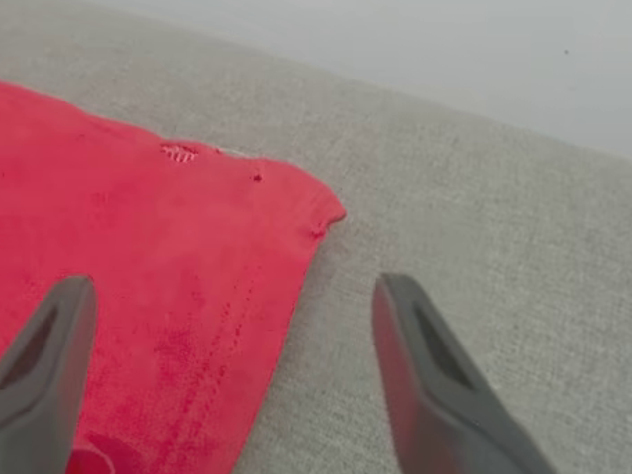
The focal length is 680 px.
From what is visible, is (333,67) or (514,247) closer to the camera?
(514,247)

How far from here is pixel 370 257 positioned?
0.248 m

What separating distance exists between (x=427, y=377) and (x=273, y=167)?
0.160 m

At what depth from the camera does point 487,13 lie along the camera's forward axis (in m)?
0.439

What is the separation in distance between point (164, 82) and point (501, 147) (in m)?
0.150

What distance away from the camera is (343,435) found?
8.03 inches

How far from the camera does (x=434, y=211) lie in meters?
0.270

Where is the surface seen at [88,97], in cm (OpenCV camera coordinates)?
(-9.8, -6.0, 28.2)

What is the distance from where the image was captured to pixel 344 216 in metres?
0.259

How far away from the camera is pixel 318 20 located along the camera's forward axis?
1.550ft

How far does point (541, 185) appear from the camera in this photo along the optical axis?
292 mm

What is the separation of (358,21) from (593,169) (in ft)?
0.714

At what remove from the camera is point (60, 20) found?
1.058ft

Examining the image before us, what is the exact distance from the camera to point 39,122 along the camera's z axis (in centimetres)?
26.1

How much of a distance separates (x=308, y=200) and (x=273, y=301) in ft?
0.128

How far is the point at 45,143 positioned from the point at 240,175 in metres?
0.081

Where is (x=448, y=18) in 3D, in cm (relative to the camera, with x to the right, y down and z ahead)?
(8.5, -14.1, 44.9)

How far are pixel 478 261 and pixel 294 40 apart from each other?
0.287 metres

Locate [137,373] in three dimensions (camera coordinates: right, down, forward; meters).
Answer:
(-0.051, 0.039, 0.195)
